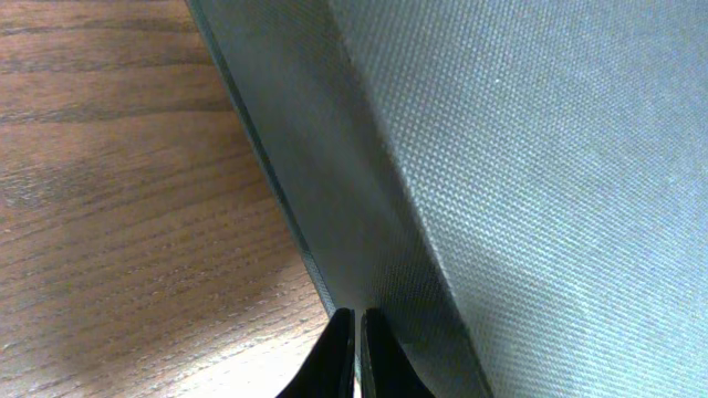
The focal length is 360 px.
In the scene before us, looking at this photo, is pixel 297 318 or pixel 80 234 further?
pixel 297 318

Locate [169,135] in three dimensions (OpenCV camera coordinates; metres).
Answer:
(-0.059, -0.020, 0.112)

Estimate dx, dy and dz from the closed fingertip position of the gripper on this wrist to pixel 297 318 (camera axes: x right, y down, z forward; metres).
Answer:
(-0.020, 0.008, 0.029)

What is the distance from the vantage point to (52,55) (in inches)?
3.98

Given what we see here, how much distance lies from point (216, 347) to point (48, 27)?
0.11 metres

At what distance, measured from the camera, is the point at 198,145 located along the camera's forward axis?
115 mm

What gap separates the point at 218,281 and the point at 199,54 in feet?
0.24

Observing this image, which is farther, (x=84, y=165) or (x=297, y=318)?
(x=297, y=318)

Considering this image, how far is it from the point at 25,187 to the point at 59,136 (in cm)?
1.6

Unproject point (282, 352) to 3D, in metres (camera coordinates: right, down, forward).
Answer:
(-0.025, 0.052, 0.121)

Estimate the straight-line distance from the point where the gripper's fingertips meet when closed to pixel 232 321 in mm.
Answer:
44

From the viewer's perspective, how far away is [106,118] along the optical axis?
0.346ft

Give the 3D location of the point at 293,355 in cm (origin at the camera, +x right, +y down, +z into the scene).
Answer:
(-2.2, 5.3, 12.3)

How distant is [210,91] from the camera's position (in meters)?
0.12

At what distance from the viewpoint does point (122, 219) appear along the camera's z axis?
10.5 cm

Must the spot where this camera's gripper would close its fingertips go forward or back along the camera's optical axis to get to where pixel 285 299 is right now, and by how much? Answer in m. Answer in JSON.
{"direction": "forward", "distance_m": 0.028}

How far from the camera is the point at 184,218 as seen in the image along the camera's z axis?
0.11 m

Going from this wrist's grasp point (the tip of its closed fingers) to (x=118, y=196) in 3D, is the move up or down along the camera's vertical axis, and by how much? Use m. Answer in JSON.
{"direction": "up", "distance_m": 0.035}

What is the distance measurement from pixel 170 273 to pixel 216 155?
4.0 centimetres

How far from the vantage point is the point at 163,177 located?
11.0 centimetres

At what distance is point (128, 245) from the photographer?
0.345 ft

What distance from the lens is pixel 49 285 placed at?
0.10 meters

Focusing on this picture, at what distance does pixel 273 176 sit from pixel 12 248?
72 millimetres

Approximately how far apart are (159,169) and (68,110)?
0.03 m
